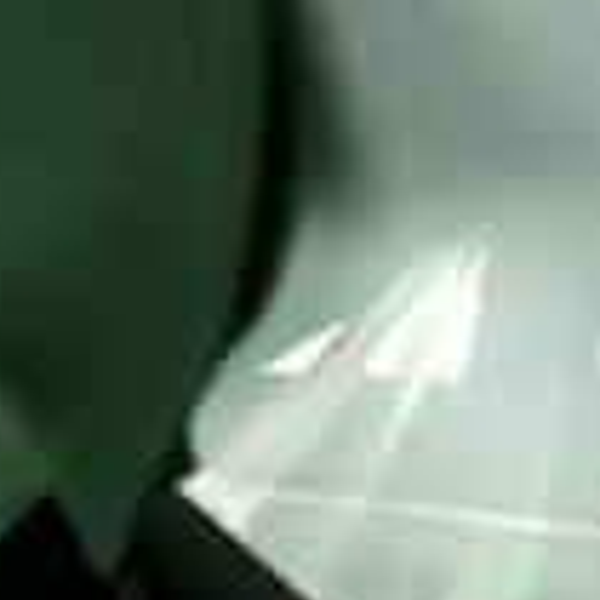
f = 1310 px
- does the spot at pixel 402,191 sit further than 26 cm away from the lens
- no
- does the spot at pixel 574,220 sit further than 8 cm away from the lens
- yes
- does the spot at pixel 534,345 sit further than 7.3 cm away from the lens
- yes
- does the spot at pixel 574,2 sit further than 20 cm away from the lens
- no
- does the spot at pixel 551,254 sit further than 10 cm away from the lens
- yes
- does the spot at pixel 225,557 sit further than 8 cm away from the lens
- yes
